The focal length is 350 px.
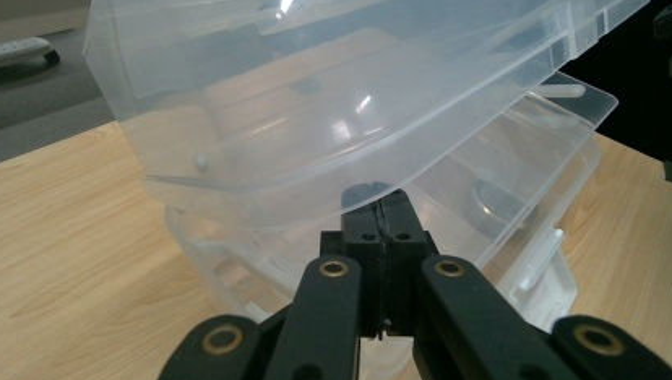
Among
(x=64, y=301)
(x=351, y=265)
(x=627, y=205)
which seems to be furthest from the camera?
(x=627, y=205)

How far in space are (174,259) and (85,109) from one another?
133.0 centimetres

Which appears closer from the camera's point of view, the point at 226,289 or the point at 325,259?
the point at 325,259

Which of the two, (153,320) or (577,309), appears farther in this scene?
(577,309)

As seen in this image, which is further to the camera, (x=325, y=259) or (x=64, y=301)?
(x=64, y=301)

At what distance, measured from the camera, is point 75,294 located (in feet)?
0.887

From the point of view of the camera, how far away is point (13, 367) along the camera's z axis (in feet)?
0.766

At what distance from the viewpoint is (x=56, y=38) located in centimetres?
161.2

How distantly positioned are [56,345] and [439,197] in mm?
345

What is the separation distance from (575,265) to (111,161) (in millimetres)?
482

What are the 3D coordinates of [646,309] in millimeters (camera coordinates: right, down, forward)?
(279, 107, 315)

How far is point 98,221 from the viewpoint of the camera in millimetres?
317

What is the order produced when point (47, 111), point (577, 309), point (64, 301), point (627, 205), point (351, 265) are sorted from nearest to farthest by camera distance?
point (351, 265) → point (64, 301) → point (577, 309) → point (627, 205) → point (47, 111)

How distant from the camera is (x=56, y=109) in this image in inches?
50.59

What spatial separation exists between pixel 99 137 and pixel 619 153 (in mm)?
653

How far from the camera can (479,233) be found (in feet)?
1.161

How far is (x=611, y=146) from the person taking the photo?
482 millimetres

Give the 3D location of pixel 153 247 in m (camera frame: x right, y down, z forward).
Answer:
(-0.160, 0.050, 0.306)

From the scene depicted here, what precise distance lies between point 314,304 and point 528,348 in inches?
1.34

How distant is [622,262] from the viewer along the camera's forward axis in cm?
34.8

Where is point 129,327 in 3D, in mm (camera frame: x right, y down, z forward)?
(-154, 102, 259)

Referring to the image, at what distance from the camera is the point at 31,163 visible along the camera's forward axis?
14.02 inches

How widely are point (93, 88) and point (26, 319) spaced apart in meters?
1.447
